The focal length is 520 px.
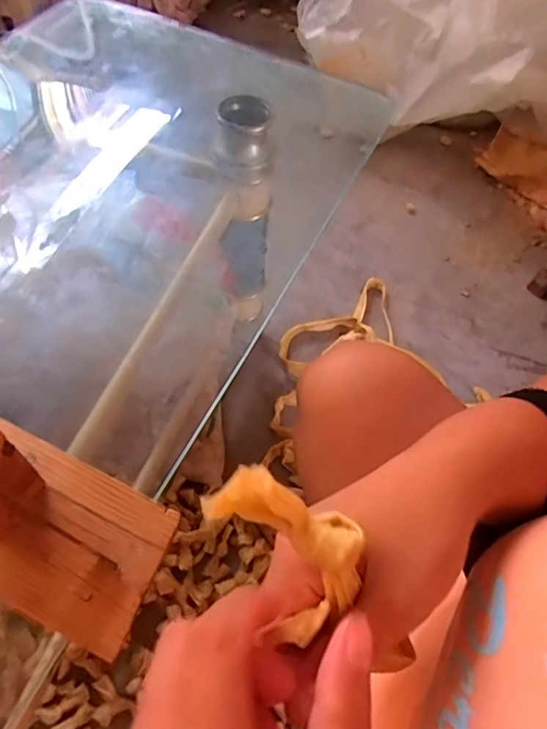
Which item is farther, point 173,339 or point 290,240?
point 290,240

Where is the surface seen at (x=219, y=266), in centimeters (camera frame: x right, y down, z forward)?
(-7.8, -14.1, 75.5)

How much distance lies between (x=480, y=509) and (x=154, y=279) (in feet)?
1.143

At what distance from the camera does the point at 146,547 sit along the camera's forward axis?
0.318m

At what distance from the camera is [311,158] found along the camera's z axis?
1059 mm

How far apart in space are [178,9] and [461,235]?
0.989m

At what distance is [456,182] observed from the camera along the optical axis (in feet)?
4.130

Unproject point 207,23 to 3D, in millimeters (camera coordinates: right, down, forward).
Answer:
(-194, -1011, 1552)

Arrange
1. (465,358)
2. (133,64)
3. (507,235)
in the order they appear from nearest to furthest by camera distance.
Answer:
(133,64), (465,358), (507,235)

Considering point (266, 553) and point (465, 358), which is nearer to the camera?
point (266, 553)

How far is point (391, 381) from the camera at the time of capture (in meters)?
0.416

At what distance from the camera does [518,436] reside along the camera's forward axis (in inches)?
10.23

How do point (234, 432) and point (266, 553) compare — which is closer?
point (266, 553)

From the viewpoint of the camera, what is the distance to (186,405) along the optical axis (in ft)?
2.634

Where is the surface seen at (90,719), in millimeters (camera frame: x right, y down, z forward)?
(-227, 442, 651)

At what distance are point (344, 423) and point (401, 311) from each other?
66.2 centimetres

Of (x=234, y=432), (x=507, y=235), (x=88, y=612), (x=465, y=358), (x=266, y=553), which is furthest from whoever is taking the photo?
(x=507, y=235)

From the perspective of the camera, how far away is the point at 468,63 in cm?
102.0

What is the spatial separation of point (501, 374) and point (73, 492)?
0.870 meters

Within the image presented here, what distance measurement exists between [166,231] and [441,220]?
85.8cm

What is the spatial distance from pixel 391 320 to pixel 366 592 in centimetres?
83.7

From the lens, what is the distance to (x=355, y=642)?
17.8 cm

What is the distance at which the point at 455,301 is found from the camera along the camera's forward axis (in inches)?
42.25
